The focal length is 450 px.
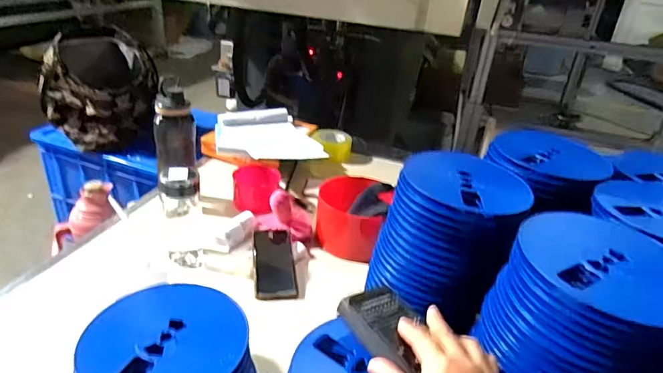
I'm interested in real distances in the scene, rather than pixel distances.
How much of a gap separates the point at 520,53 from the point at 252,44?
151.1cm

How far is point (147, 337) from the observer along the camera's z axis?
0.48 metres

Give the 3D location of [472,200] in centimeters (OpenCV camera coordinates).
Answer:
(18.8, 1.8, 59.5)

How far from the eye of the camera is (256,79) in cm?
195.4

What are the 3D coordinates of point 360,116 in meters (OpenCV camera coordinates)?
(0.132, -0.317, 2.024)

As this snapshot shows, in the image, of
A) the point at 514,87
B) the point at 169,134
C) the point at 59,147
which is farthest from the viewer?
the point at 514,87

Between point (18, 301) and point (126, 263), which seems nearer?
point (18, 301)

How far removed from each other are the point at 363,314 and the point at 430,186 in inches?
8.39

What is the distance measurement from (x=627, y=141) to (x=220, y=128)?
1.32 metres

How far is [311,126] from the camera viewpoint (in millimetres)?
1291

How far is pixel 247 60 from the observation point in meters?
1.88

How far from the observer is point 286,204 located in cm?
86.9

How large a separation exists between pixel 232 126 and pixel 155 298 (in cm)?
73.4

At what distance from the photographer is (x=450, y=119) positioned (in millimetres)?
2720

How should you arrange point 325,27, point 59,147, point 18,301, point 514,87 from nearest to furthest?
point 18,301 < point 59,147 < point 325,27 < point 514,87

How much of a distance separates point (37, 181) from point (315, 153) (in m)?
1.25

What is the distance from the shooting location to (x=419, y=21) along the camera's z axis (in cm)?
127.0

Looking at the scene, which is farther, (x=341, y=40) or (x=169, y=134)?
(x=341, y=40)

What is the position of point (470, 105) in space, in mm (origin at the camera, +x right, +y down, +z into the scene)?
(478, -278, 1539)

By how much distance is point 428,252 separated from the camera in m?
0.59

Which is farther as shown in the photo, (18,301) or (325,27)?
(325,27)

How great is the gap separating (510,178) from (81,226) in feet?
3.59

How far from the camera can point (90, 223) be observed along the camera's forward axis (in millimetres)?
1217
